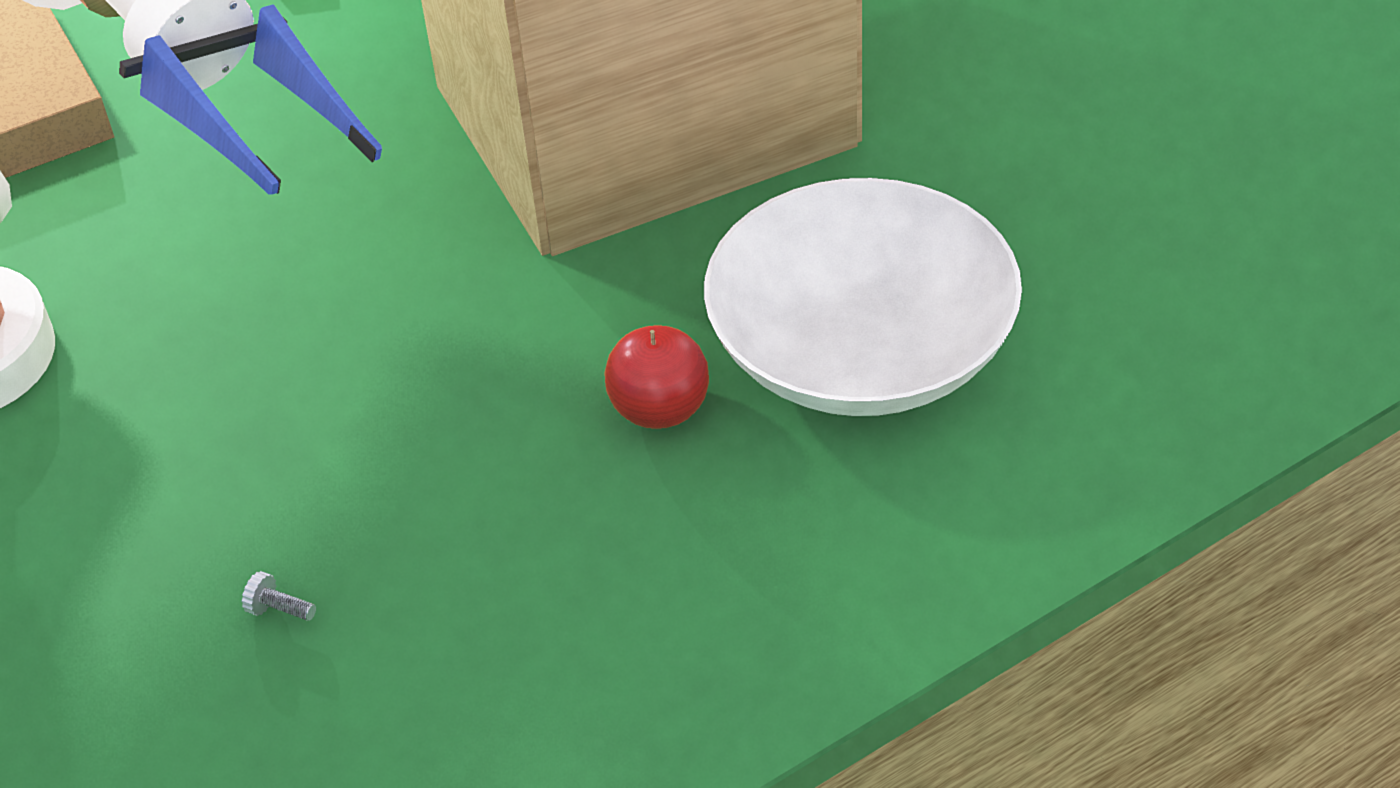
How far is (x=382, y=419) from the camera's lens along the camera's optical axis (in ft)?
4.36

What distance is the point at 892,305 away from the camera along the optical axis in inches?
53.70

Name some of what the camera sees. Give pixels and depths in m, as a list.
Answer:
- bowl (862,295): 1.371 m

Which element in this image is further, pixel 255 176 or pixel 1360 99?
pixel 1360 99

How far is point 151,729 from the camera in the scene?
1184 millimetres

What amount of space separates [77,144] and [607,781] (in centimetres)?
64.4

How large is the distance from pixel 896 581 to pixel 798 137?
0.35m

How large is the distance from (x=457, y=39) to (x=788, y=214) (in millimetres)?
248

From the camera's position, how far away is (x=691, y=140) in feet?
4.60

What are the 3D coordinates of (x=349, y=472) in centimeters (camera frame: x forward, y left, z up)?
(130.1, 20.7, -4.6)

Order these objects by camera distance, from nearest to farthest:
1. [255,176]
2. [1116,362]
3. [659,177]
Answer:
[255,176] < [1116,362] < [659,177]

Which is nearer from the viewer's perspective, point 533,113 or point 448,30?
point 533,113

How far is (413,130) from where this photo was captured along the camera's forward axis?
1.51 meters

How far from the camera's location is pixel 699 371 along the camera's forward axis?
128.3 centimetres

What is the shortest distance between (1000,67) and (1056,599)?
460 mm

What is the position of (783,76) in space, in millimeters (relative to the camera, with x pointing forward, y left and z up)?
(1400, -53, 202)

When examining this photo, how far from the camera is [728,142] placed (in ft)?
4.65

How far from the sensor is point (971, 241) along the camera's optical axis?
1.35 meters
